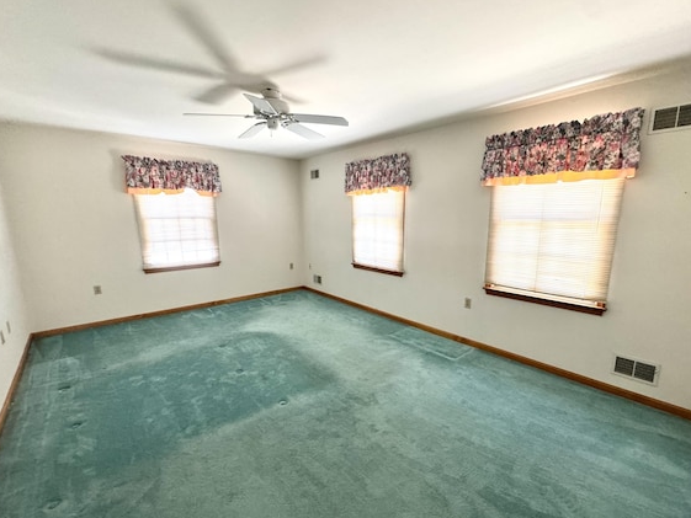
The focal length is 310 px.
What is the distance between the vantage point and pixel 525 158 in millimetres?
2752

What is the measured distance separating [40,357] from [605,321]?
5.40m

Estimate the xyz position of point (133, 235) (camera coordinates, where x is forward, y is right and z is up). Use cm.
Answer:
(437, -285, 30)

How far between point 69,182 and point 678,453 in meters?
6.17

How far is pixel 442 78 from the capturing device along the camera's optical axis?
7.63 feet

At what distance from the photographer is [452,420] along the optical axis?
2191mm

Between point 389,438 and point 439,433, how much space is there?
13.7 inches

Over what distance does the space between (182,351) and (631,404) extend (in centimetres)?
416

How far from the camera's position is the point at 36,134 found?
12.3ft

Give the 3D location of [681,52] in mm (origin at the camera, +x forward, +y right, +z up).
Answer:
(1863, 2064, 1263)

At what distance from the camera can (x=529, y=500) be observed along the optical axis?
60.6 inches

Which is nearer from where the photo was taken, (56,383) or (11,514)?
(11,514)

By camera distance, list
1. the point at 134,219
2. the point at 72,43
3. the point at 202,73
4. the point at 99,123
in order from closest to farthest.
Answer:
1. the point at 72,43
2. the point at 202,73
3. the point at 99,123
4. the point at 134,219

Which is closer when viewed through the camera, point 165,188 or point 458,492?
point 458,492

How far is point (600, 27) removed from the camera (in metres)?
1.66

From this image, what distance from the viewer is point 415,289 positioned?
13.1 ft

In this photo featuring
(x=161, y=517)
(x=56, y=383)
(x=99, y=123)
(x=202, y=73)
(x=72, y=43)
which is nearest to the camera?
(x=161, y=517)

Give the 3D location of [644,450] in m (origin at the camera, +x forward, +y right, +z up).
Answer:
(1.85, 1.91, -1.23)

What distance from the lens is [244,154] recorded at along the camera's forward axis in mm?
5209

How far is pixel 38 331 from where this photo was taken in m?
3.84

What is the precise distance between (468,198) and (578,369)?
1.92m

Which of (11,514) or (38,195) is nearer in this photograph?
(11,514)

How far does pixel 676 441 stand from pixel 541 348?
106 centimetres
